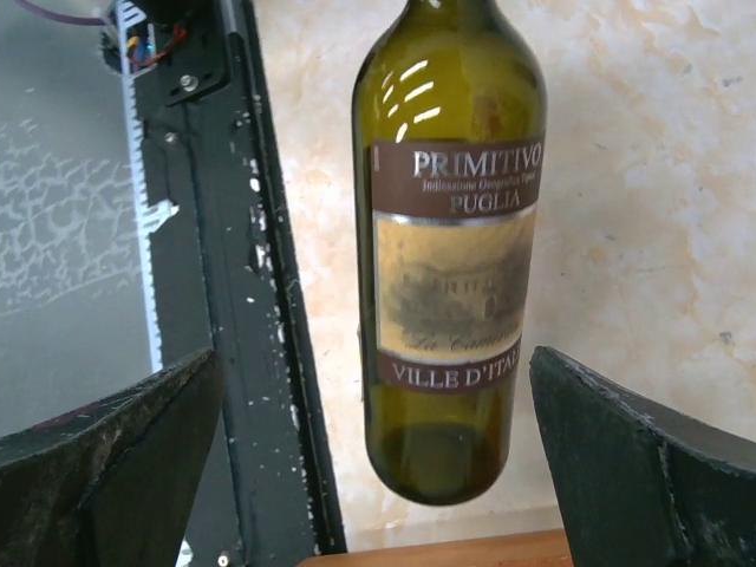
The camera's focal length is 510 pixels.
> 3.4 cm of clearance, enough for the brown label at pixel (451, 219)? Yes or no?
no
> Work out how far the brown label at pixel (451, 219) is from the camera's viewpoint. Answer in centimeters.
around 17.9 cm
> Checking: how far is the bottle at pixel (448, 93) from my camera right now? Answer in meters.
around 0.169 m
